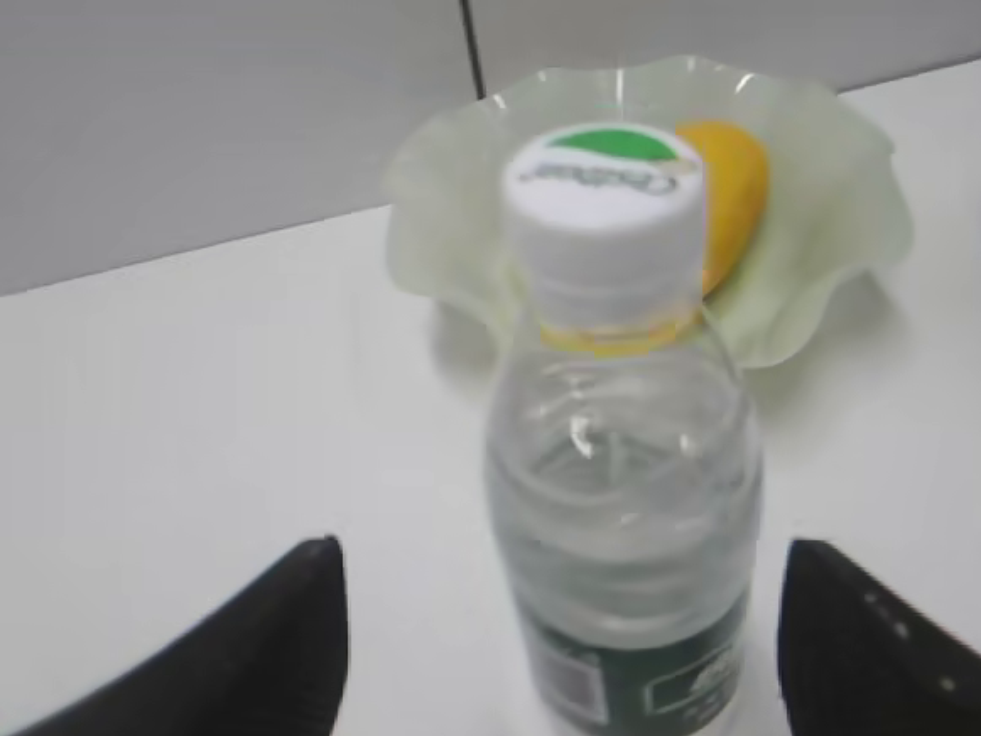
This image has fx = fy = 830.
Operator: What left-right shift would put the TCP in line with the bottle? In mm, please. No need to be exact.
Robot: I'd say 12 mm to the right.
Operator: How far forward is the bottle, measured from the fingertips along where the gripper points? In mm, please. No need to be exact.
Robot: That'd be 35 mm.
